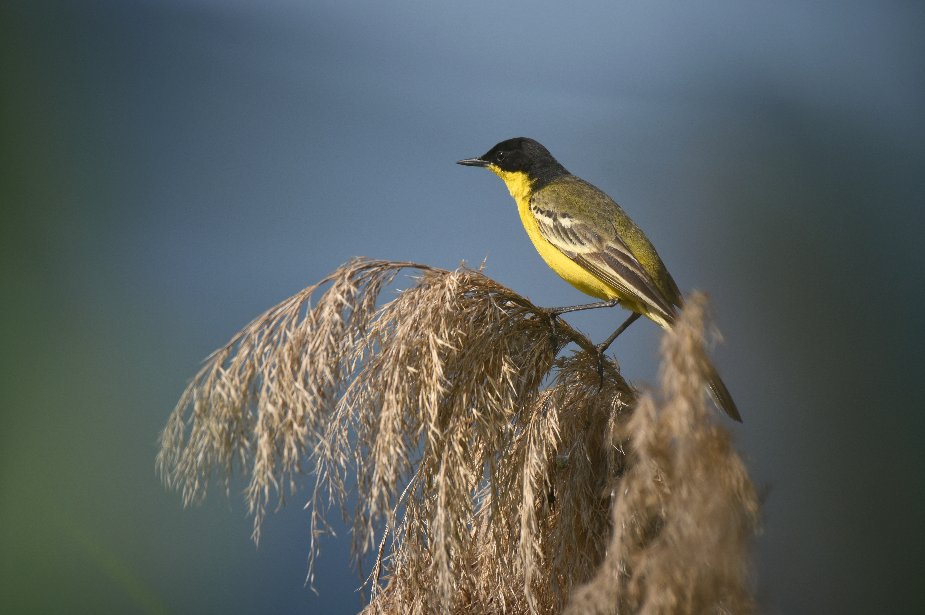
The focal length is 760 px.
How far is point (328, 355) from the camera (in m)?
0.214
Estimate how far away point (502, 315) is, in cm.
23.3
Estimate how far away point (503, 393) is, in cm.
22.6
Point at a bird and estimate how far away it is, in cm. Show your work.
Position in the image: (589, 242)
Edge pixels: (498, 145), (739, 420)
Size in pixels = √((739 - 498)² + (420 - 145)²) = 366 px
Physical size ≈ 15.3 cm
Distance = focal length × physical size / size in pixels = 760 × 15.3 / 366 = 31.8 cm
